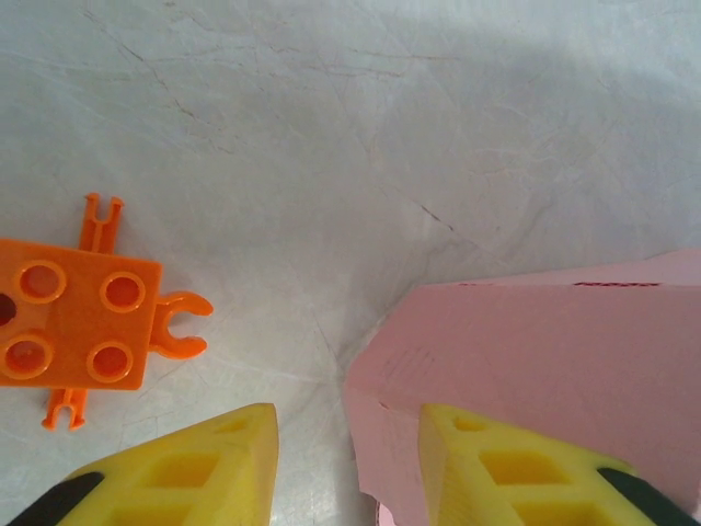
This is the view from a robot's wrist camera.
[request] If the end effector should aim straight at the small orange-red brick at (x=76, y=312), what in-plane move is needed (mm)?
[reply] 61 to the left, then 21 up
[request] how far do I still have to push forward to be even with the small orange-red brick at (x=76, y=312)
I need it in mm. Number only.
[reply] 13
